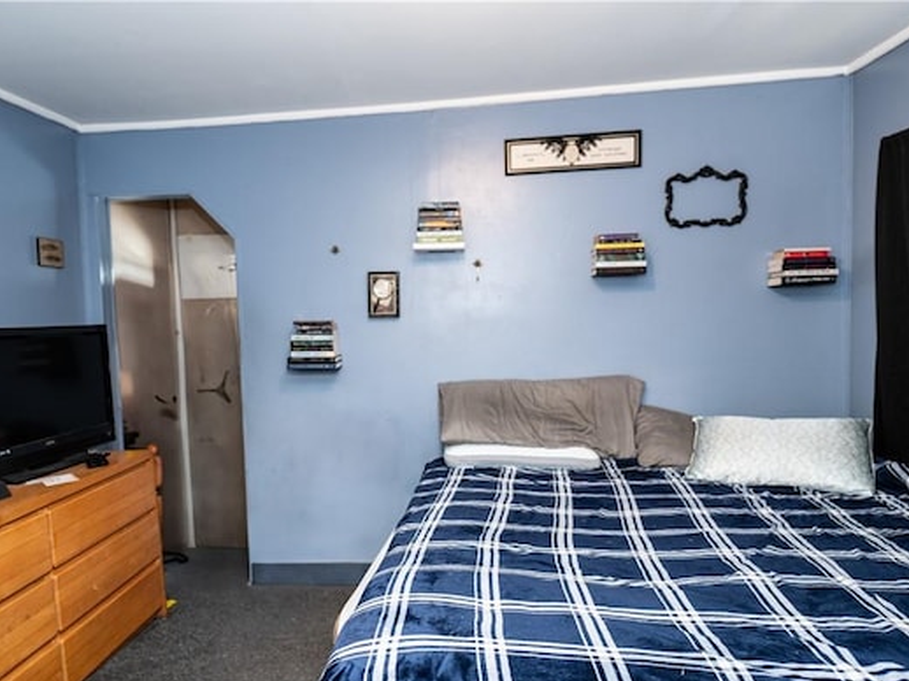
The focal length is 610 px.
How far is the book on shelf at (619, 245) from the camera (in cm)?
290.6
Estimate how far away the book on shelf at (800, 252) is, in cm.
278.1
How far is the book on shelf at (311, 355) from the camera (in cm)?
313.9
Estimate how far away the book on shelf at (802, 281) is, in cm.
278.5
